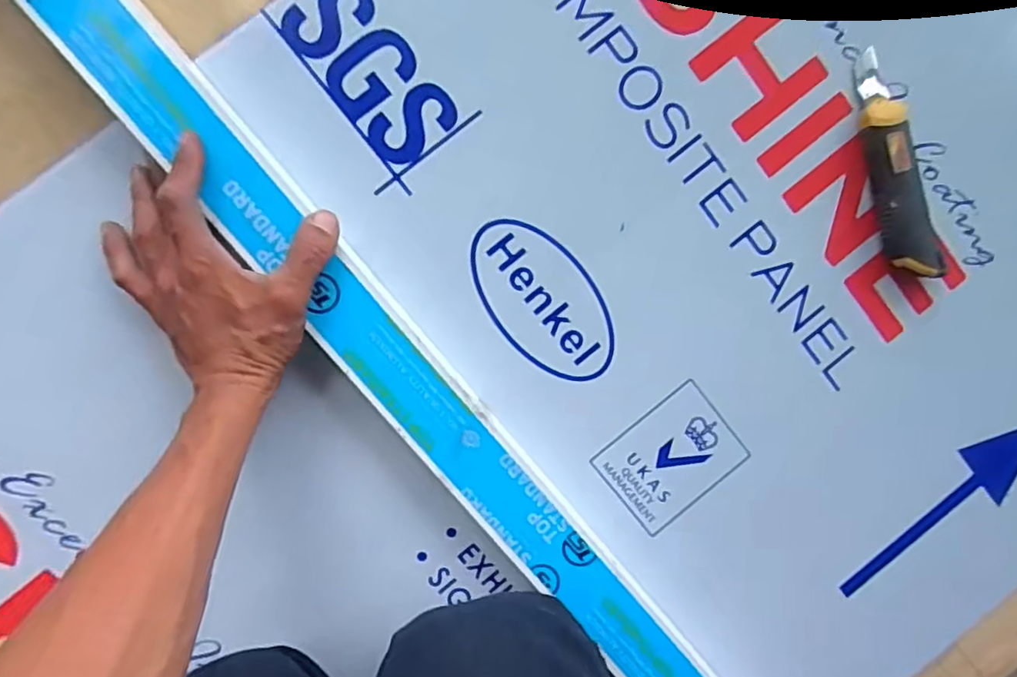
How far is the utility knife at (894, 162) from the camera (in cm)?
43.3
